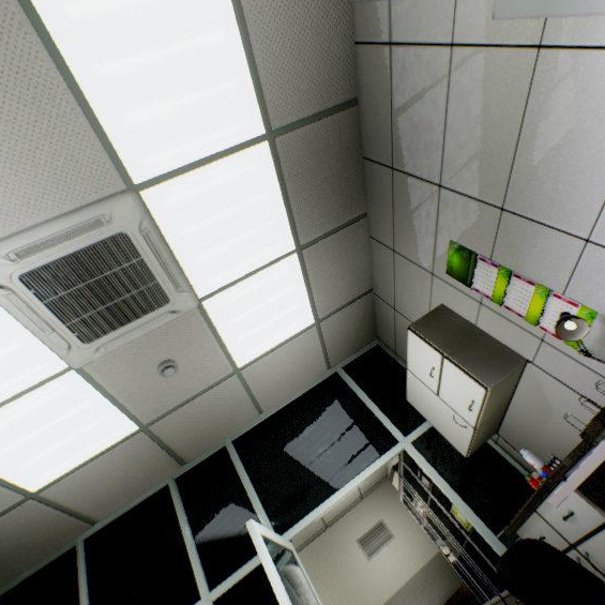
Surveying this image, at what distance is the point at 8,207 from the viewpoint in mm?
1942

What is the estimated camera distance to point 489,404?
8.52 ft

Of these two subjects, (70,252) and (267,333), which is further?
(267,333)

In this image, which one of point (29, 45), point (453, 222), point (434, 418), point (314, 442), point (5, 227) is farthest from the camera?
point (314, 442)

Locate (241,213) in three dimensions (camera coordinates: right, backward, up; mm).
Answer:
(-469, -2673, 689)

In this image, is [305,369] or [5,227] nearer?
[5,227]

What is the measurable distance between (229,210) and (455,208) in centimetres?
164

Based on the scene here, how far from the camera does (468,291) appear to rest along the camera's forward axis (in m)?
2.67

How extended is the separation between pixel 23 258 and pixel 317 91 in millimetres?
2191

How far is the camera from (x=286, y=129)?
252 centimetres

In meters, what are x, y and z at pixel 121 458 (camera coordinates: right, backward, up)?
(-1.75, -3.37, -1.51)

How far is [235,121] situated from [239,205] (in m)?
0.57

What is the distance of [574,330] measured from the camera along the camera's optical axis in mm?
1783

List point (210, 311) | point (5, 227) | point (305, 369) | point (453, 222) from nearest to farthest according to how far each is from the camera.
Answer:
1. point (5, 227)
2. point (453, 222)
3. point (210, 311)
4. point (305, 369)

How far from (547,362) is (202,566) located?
345cm

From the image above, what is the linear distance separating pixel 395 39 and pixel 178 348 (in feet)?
9.15

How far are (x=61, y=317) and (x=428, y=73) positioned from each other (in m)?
2.80

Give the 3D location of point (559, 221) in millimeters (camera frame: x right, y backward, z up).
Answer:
(1383, -1801, 438)

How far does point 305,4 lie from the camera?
2159 millimetres

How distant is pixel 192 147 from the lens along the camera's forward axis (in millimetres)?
2254

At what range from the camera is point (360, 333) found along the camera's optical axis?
4379mm

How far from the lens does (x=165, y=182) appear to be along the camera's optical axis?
90.0 inches

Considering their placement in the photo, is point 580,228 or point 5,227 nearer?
point 580,228
